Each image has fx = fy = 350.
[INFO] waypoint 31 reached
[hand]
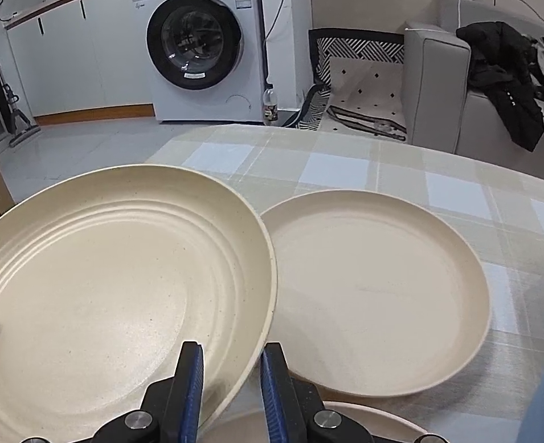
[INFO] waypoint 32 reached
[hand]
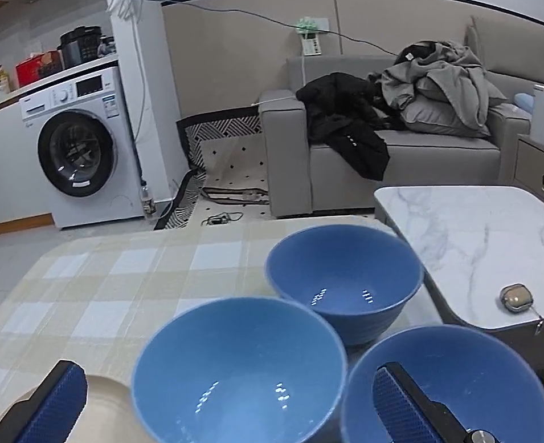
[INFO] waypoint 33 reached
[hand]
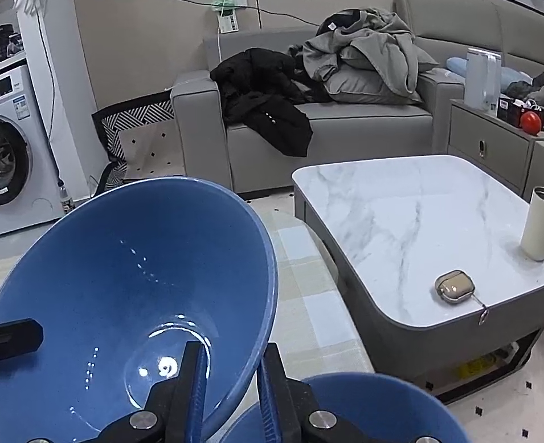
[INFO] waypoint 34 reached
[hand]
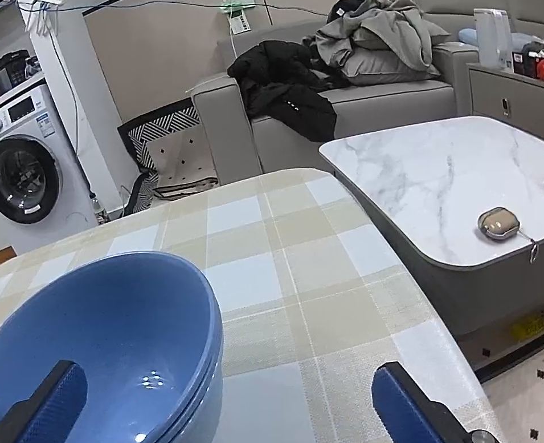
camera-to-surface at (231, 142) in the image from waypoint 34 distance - 5.1 ft.
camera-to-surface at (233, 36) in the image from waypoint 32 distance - 6.9 ft.
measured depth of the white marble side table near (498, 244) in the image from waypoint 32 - 2.5 ft.
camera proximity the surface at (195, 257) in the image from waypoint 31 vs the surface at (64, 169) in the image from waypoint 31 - The surface at (195, 257) in the image from waypoint 31.
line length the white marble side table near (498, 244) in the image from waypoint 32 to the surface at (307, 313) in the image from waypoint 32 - 2.2 ft.
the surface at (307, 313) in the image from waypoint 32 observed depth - 1.1 ft.
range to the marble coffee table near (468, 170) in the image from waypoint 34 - 2.3 ft.
